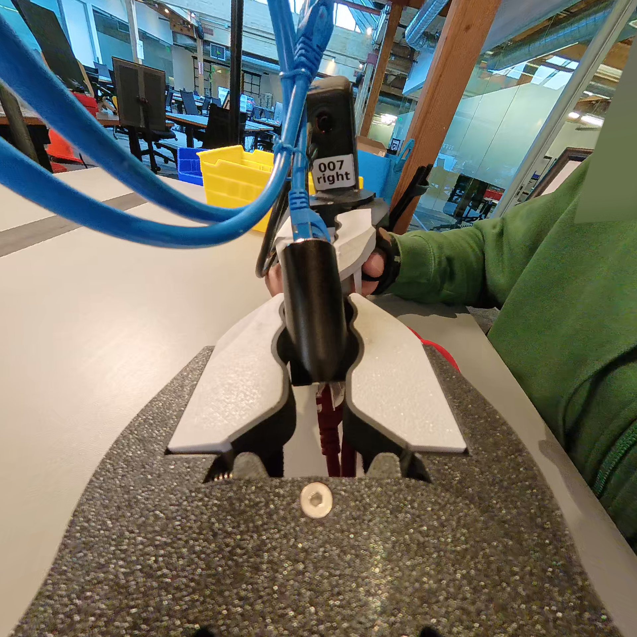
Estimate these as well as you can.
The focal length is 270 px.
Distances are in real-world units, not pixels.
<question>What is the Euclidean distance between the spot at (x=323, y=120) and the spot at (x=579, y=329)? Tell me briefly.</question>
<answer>Roughly 285 millimeters in a straight line.</answer>
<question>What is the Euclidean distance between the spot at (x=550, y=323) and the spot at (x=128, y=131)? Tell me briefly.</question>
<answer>Roughly 3508 millimeters in a straight line.</answer>
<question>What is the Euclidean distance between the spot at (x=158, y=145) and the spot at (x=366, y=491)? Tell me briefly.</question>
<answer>Roughly 4188 millimeters in a straight line.</answer>
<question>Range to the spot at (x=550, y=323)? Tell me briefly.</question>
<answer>Maybe 268 millimeters.</answer>
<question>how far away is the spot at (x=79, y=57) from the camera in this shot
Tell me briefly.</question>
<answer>Approximately 4612 millimeters.</answer>
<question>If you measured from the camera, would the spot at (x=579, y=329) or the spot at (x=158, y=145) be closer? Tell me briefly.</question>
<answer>I'd say the spot at (x=579, y=329).</answer>
